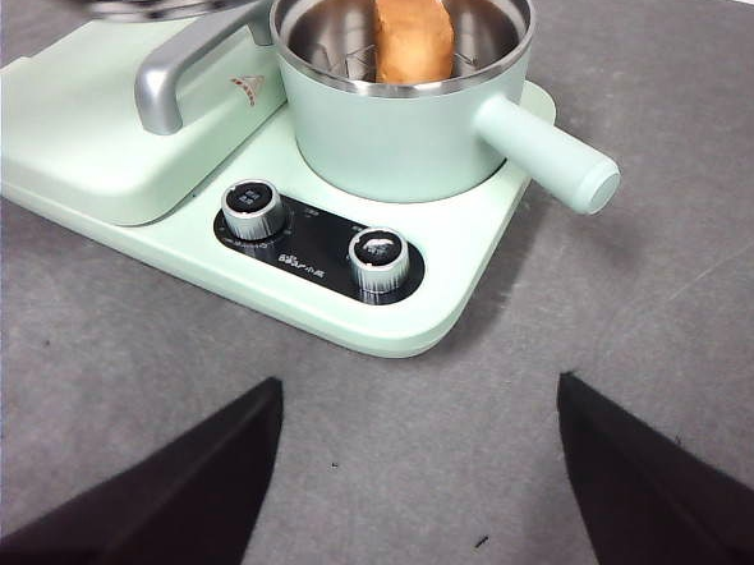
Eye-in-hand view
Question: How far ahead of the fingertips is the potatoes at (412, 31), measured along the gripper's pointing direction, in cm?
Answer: The potatoes at (412, 31) is 26.4 cm ahead.

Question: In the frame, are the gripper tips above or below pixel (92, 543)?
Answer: In the frame, the gripper tips are above pixel (92, 543).

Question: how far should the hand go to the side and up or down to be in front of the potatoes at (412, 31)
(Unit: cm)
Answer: You'd go 0.5 cm left and 7.3 cm up.

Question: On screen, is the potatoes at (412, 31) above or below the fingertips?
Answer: In the picture, the potatoes at (412, 31) is above the fingertips.

